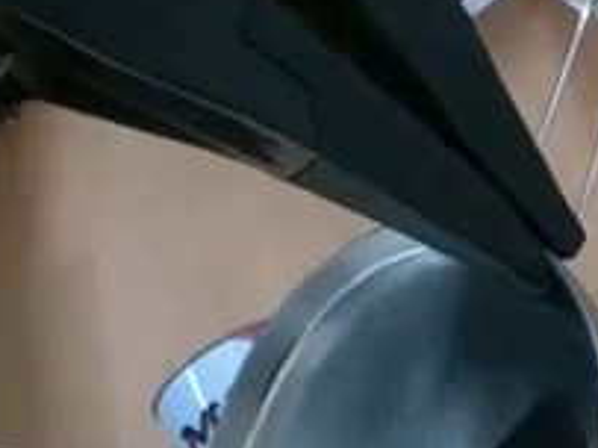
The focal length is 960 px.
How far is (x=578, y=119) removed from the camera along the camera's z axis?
341 millimetres

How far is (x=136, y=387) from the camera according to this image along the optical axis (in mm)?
346

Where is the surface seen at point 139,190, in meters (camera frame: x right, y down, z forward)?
(-0.057, -0.012, 0.379)

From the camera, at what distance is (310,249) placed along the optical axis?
0.350 metres

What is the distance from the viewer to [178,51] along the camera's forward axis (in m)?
0.105

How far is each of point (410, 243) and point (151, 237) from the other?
0.770 ft

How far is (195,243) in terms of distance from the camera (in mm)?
363

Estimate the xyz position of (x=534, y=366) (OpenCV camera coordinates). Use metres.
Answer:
(0.032, 0.019, 0.125)

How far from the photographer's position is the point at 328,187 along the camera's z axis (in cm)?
11.9

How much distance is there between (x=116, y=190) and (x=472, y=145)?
28.0 centimetres

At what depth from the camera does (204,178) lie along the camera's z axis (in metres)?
0.373

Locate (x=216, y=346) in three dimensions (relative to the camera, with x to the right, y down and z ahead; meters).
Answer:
(-0.022, 0.035, 0.277)

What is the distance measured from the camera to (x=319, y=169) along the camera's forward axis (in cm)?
11.4

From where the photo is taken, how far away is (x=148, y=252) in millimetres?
367
